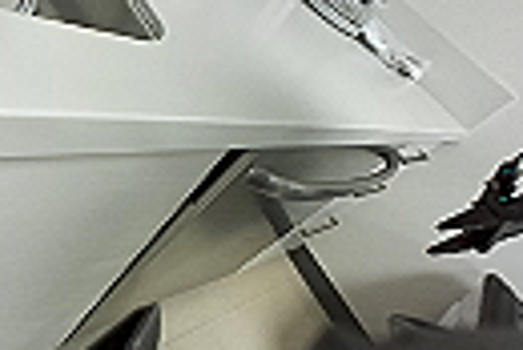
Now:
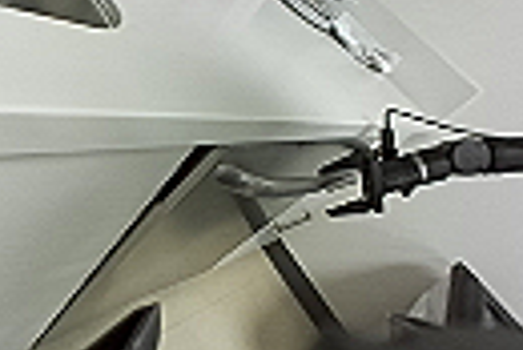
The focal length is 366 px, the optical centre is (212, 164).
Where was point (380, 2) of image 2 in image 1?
[409, 6]
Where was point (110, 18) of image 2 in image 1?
[154, 30]
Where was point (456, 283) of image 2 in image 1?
[489, 295]
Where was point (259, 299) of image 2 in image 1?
[282, 304]
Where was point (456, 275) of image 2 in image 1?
[489, 287]
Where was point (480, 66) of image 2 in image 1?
[516, 70]
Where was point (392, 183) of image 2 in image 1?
moved
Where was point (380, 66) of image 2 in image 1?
[408, 70]
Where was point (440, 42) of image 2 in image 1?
[473, 46]
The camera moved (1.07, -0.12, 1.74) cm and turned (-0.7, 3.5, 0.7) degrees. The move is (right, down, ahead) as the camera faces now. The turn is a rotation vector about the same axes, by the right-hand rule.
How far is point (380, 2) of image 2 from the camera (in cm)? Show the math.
In image 1: (409, 6)
Lens distortion: small
Without the rotation = (409, 6) rotated by (0.7, -3.5, -0.7) degrees = (380, 3)
Parallax in y = 3 - 2 = 1 px, too small to triangulate
Estimated depth: about 127.1 cm
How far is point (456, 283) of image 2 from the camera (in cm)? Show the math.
In image 1: (489, 295)
Lens distortion: small
Without the rotation = (489, 295) rotated by (0.7, -3.5, -0.7) degrees = (456, 281)
Parallax in y = 281 - 283 = -2 px, too small to triangulate
Estimated depth: about 102.3 cm
